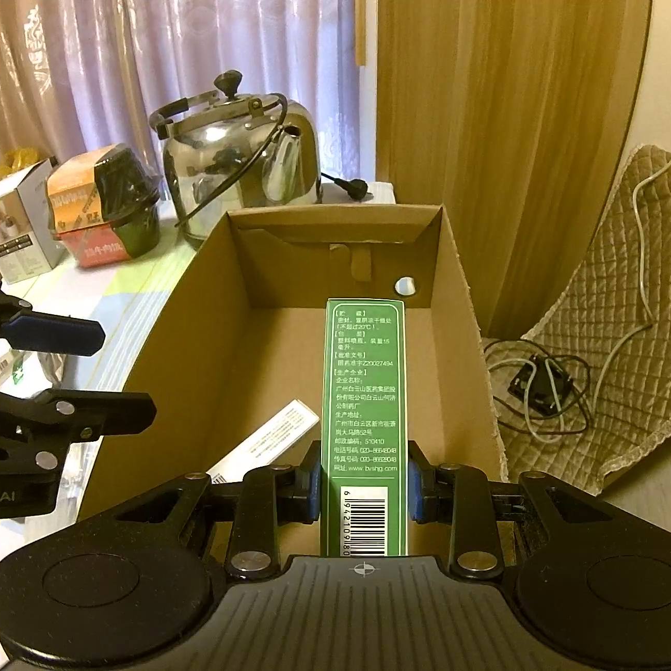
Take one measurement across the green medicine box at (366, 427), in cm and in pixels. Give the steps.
Real size ≈ 2.7 cm
Edge pixels: (322, 427), (407, 428)
Size in the image = √((407 − 322)² + (428 − 427)²) = 85 px
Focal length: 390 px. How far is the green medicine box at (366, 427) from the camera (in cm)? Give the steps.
Depth = focal length × real size ÷ size in the image = 390 × 2.7 ÷ 85 = 12.4 cm
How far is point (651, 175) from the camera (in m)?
0.455
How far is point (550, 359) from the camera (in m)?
0.764
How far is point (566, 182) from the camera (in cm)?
65.0
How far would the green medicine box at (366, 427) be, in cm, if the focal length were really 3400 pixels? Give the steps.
Depth = focal length × real size ÷ size in the image = 3400 × 2.7 ÷ 85 = 108.0 cm
